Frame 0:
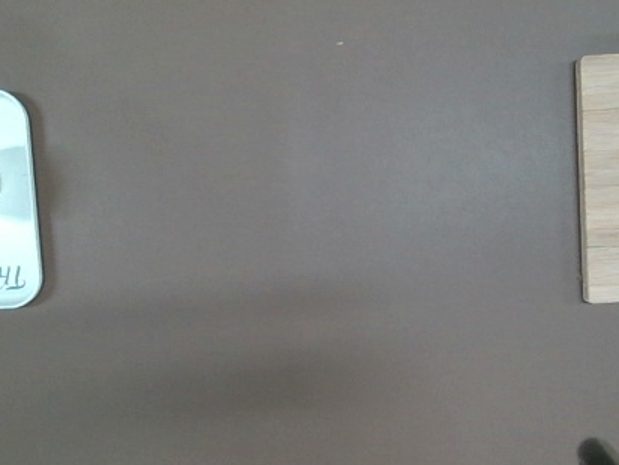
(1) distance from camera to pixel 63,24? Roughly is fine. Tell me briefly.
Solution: Estimated at 615 mm.
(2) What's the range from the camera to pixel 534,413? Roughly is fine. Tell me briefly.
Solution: Around 561 mm.
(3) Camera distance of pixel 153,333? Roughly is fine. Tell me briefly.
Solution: The camera is 611 mm from pixel 153,333.
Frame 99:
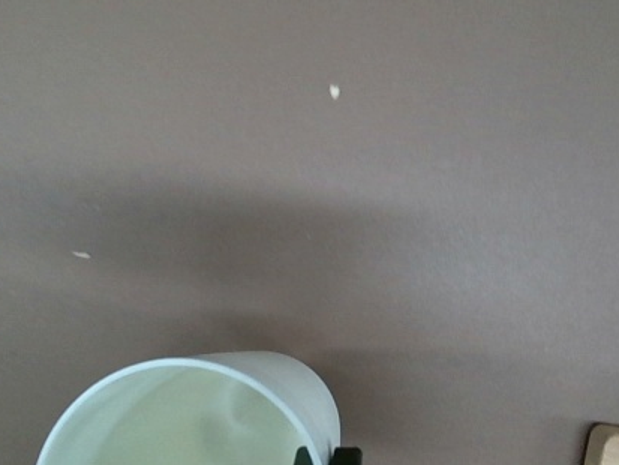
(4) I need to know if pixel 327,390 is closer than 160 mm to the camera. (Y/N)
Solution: N
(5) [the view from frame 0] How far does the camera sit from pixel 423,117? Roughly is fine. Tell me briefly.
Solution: Approximately 570 mm.
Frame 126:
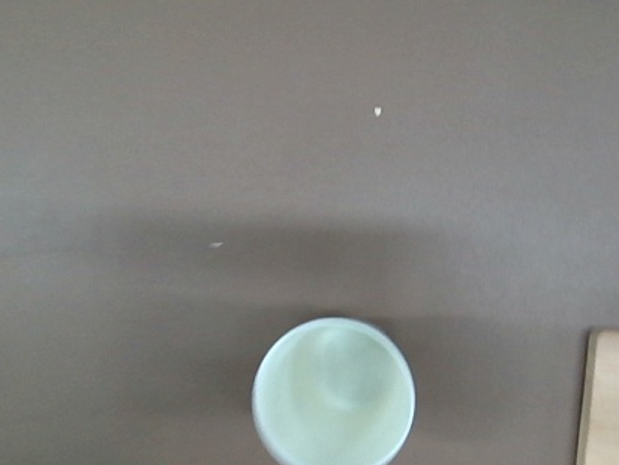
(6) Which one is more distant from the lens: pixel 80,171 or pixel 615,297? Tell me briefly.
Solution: Pixel 80,171 is further away.
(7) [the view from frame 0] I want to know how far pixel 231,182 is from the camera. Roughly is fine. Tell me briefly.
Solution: 596 mm or so.
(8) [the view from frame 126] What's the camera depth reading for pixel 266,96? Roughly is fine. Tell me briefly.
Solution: About 360 mm.
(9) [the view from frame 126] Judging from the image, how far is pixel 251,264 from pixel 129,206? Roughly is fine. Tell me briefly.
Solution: About 85 mm, straight-line.
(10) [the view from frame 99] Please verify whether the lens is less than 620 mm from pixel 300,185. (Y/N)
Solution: Y
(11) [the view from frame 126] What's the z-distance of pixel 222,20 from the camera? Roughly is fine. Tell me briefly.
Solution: It's roughly 366 mm from the lens.
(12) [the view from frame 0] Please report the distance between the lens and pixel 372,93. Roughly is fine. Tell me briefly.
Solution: Depth: 576 mm.
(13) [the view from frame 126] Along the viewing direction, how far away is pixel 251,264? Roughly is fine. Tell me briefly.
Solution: About 359 mm from the camera.
